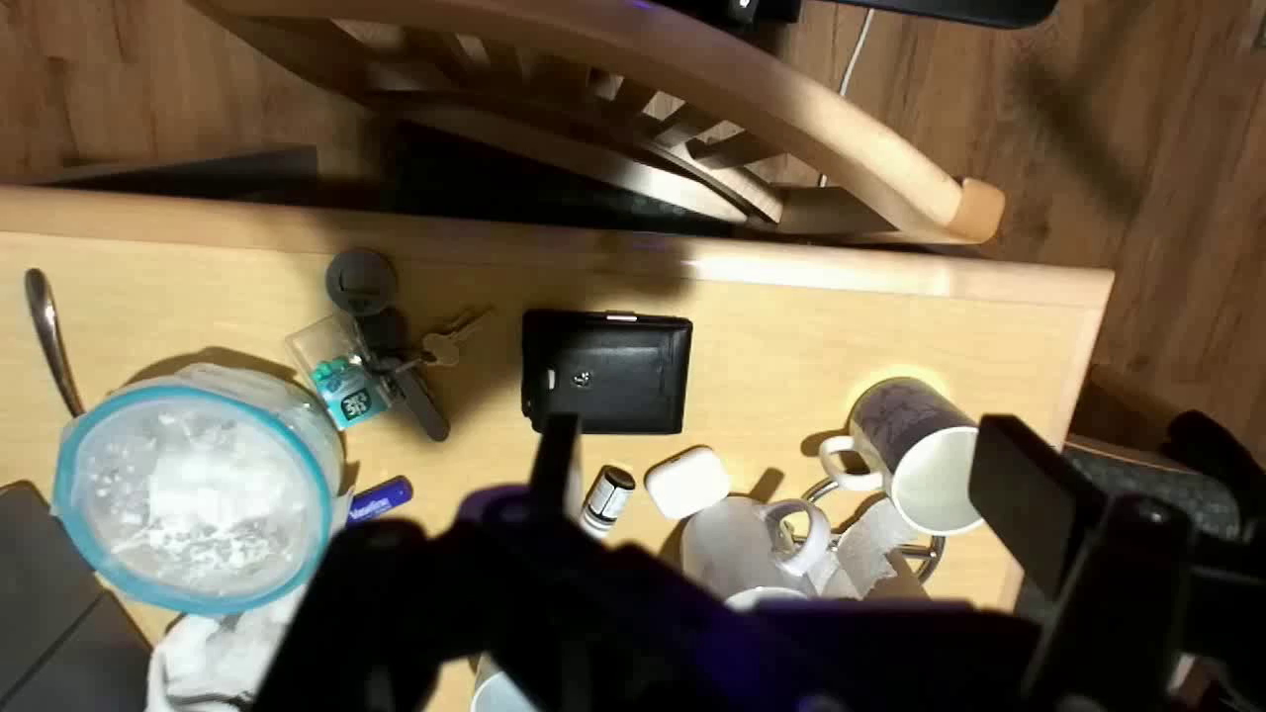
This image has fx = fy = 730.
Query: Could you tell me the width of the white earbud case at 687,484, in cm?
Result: ~6.0cm
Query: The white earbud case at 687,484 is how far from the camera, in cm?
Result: ~54.1cm
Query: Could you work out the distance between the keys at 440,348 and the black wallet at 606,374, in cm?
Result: ~11.8cm
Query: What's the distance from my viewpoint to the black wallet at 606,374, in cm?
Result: ~50.5cm
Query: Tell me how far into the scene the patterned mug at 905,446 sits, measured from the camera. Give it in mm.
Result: ~474mm
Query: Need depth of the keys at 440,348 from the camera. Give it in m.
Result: ~0.509m
